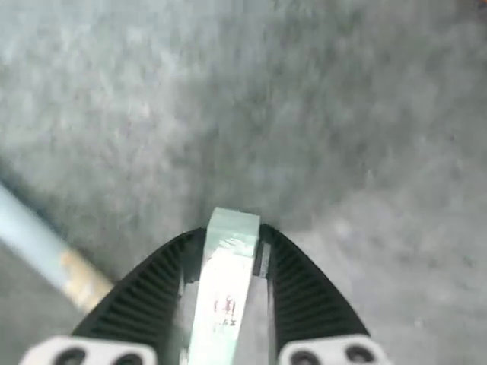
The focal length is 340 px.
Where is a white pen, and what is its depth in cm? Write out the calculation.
Pixel: (45, 255)
Opposite edges: (29, 265), (56, 234)
Size in the image = √((56 - 29)² + (265 - 234)²) = 41 px
Physical size ≈ 1.4 cm
Distance from the camera = focal length × physical size / size in the image = 340 × 1.4 / 41 = 11.6 cm
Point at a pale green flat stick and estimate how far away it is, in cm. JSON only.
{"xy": [227, 262], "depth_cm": 11.3}
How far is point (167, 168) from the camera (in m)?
0.117
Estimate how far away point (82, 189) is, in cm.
12.0
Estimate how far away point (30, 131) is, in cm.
11.2
